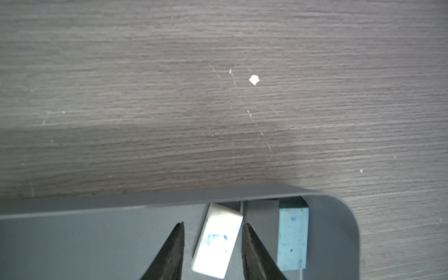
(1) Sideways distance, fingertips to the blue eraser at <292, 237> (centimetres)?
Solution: right by 5.4 centimetres
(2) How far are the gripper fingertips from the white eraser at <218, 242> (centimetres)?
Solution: 1.8 centimetres
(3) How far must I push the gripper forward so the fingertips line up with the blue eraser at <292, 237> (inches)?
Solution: 0.5 inches
